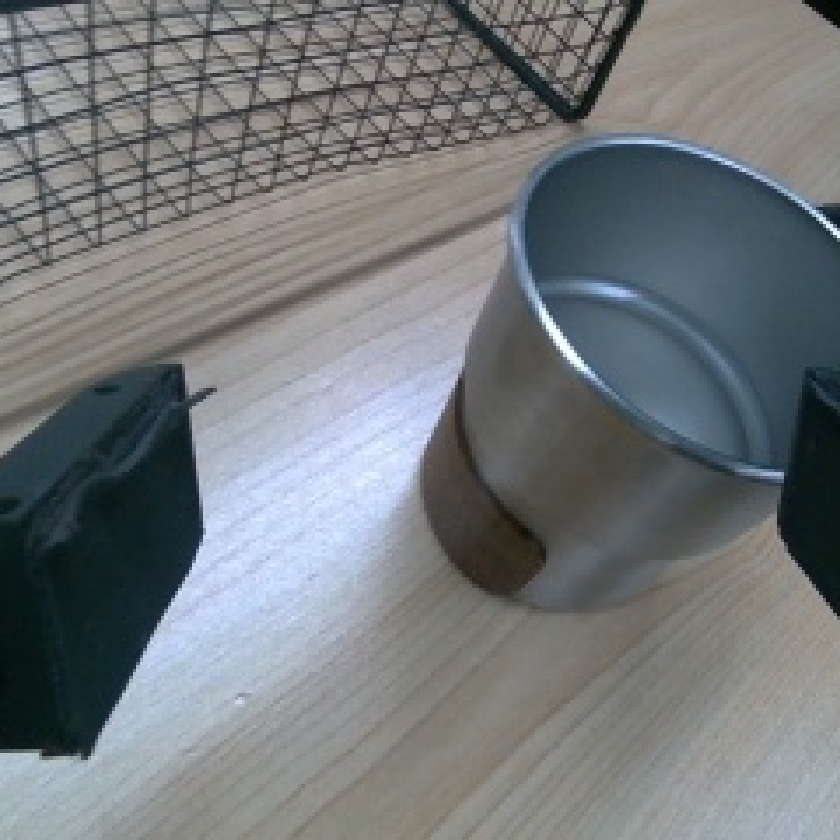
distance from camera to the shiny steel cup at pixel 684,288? About 18.0 centimeters.
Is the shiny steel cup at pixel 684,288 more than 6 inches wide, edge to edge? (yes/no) no
